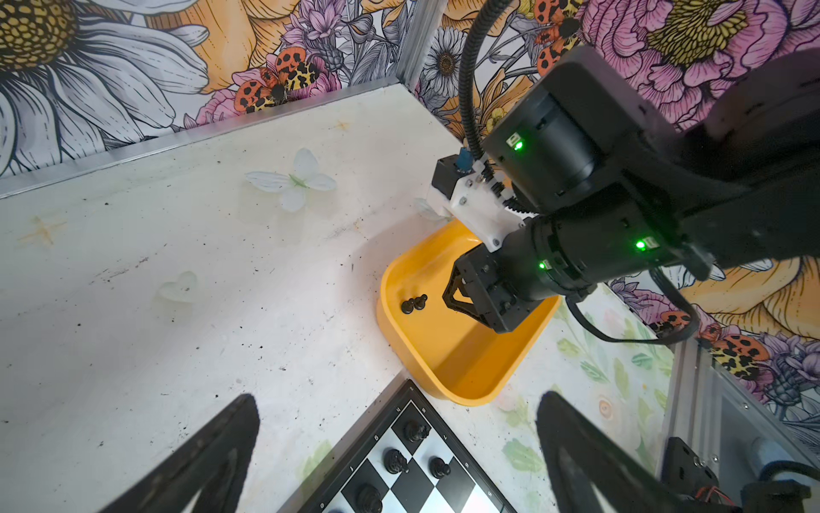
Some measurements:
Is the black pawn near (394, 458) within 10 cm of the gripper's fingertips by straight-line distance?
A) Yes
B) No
B
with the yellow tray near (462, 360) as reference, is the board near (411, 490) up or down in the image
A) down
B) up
A
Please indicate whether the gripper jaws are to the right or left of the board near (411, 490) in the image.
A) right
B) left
B
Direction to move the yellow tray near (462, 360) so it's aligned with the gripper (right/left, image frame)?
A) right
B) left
B
